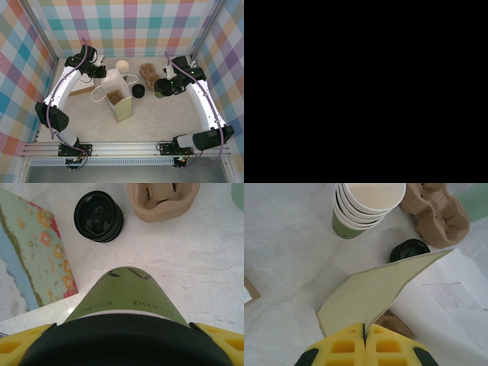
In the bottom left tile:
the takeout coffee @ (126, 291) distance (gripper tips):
2.7 cm
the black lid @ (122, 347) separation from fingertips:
4.3 cm
